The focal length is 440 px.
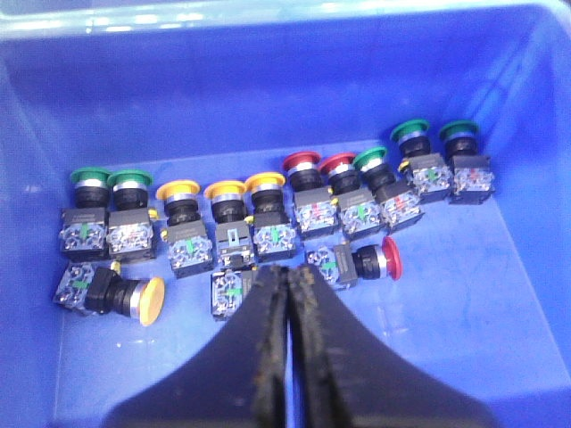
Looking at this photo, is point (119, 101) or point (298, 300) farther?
point (119, 101)

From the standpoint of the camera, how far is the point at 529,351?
36.1 cm

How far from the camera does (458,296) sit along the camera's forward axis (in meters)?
0.38

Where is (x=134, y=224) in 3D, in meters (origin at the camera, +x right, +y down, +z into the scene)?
(-0.128, 0.025, 0.368)

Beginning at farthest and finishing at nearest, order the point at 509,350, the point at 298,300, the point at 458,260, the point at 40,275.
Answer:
1. the point at 458,260
2. the point at 509,350
3. the point at 40,275
4. the point at 298,300

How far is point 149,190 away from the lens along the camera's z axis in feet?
1.36

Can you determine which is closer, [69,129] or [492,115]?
[69,129]

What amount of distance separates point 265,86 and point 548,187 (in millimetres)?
243

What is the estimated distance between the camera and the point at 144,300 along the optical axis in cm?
34.1

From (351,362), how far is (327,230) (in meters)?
0.32

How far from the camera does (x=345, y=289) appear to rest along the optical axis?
0.38m

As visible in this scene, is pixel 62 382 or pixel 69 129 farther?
pixel 69 129

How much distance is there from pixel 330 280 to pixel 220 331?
290 mm

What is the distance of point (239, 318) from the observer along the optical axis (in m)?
0.09

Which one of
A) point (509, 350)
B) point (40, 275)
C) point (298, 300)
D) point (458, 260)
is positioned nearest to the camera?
point (298, 300)

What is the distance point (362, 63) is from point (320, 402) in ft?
1.06

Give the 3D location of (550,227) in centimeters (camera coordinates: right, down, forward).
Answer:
(21.4, 2.7, 35.8)

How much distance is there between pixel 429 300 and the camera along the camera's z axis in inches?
14.92

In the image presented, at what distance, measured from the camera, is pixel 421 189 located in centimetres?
39.8

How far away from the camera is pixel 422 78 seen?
381mm

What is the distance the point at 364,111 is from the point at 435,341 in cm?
21.0

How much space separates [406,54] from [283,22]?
0.11m

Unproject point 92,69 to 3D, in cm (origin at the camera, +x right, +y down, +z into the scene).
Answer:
(-14.0, -9.0, 31.9)
